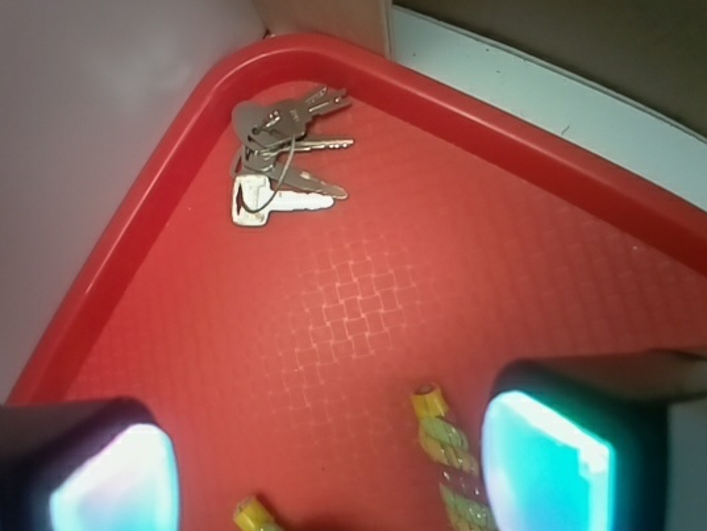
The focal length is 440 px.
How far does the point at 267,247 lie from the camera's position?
0.686 feet

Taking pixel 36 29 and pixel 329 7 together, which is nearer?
pixel 36 29

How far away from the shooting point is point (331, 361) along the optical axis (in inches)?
7.69

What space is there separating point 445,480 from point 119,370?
16.1 centimetres

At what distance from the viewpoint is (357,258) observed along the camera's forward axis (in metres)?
0.202

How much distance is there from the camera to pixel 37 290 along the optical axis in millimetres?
196

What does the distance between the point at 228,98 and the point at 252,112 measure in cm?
1.5

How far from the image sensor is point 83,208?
0.644 ft

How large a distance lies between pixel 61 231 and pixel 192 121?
8.2 cm

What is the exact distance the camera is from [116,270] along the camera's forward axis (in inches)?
8.25

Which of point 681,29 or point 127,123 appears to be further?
point 127,123

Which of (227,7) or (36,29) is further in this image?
(227,7)

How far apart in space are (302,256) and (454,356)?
0.083 meters

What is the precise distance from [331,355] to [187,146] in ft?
0.412

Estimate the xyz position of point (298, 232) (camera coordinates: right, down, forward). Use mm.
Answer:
(-26, -16, 208)

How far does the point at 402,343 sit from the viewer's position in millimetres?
193

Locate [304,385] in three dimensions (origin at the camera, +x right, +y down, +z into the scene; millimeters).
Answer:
(-22, 54, 195)

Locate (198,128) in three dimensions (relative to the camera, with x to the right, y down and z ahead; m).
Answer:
(-0.078, -0.069, 0.214)

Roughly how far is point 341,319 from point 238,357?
0.052m

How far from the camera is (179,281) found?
8.35 inches

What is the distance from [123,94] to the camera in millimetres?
184
